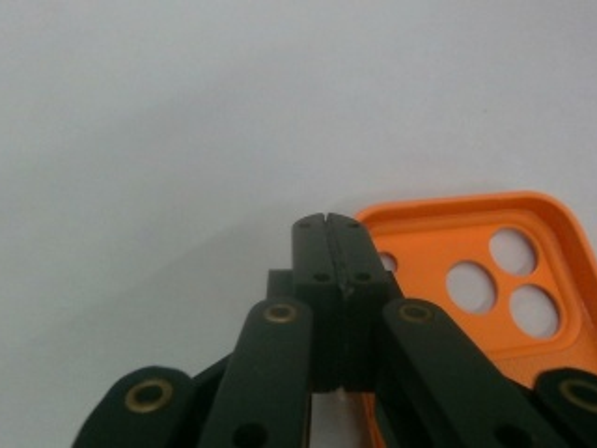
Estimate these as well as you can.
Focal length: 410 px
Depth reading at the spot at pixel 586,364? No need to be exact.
Around 12 centimeters.
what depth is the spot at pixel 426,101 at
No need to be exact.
Around 16 centimeters.
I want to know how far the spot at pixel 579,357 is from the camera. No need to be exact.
Around 12 centimeters.
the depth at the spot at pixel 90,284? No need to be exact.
Around 11 centimeters.
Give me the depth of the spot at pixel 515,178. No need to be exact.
Around 15 centimeters.
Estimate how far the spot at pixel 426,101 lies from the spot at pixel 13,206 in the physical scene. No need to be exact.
Around 15 centimeters.
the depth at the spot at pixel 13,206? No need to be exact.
Around 12 centimeters.
